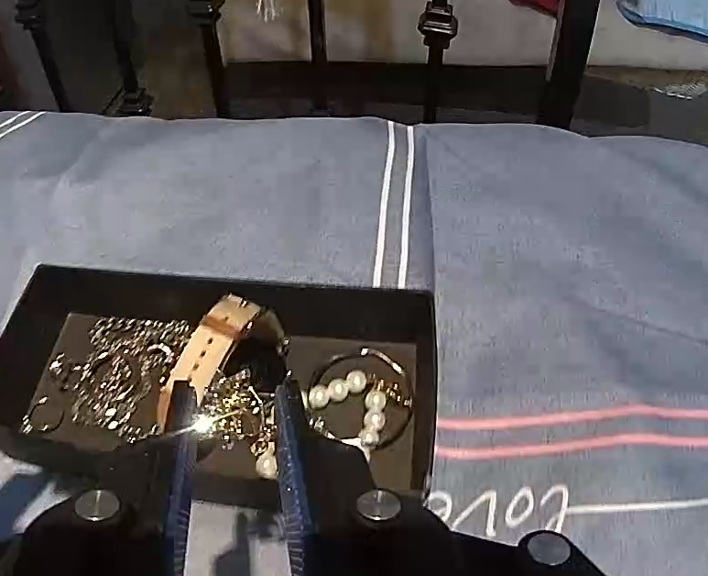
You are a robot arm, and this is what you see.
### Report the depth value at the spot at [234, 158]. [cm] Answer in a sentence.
In camera coordinates, the spot at [234, 158] has a depth of 34.9 centimeters.

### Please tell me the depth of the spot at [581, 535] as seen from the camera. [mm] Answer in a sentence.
Measured from the camera, the spot at [581, 535] is 207 millimeters away.

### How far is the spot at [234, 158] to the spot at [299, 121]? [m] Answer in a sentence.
As the crow flies, the spot at [234, 158] to the spot at [299, 121] is 0.057 meters.

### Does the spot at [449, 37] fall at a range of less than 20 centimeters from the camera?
no

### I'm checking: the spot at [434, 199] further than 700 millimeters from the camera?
no

